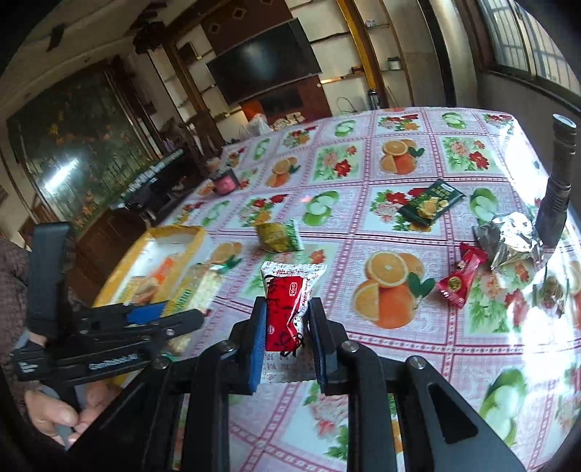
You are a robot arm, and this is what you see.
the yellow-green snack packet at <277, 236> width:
5.2cm
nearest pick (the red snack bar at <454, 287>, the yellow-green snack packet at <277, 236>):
the red snack bar
